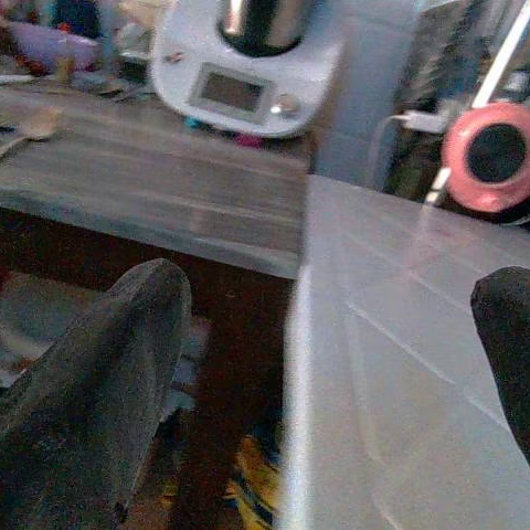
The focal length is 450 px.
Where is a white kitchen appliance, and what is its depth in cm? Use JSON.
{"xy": [245, 66], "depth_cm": 69.7}
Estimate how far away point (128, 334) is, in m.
0.071
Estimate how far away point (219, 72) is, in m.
0.692
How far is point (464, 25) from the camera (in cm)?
76.5
